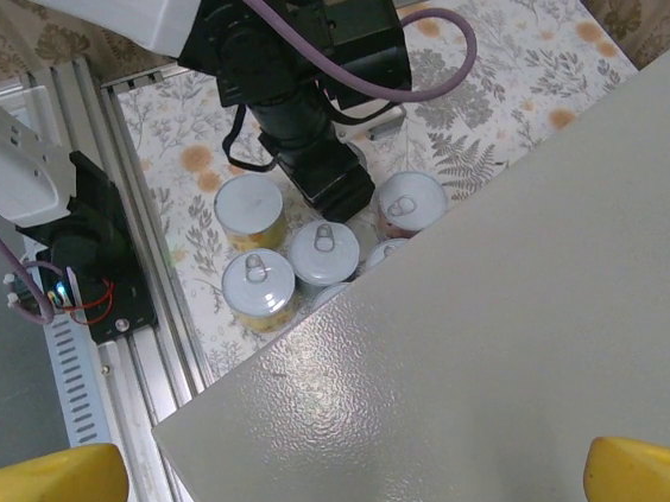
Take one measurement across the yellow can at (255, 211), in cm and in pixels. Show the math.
Physical size: about 7.1 cm
Endpoints: (217, 215), (283, 209)
Size in pixels = sqrt((283 - 217)^2 + (215 - 209)^2) = 66 px
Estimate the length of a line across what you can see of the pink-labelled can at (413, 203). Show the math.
Physical size: about 7.7 cm
Endpoints: (378, 207), (447, 201)
Size in pixels = sqrt((447 - 378)^2 + (207 - 201)^2) = 69 px
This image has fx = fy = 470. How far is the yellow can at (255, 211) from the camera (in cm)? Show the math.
Depth = focal length * physical size / size in pixels = 470 * 7.1 / 66 = 50.6 cm
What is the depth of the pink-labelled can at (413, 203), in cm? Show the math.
Depth = focal length * physical size / size in pixels = 470 * 7.7 / 69 = 52.4 cm
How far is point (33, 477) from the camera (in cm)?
7.4
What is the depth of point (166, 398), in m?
0.49
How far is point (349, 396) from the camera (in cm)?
15.1
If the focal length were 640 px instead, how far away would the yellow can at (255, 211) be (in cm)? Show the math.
Depth = focal length * physical size / size in pixels = 640 * 7.1 / 66 = 68.8 cm
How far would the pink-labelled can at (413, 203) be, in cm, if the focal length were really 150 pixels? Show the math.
Depth = focal length * physical size / size in pixels = 150 * 7.7 / 69 = 16.7 cm
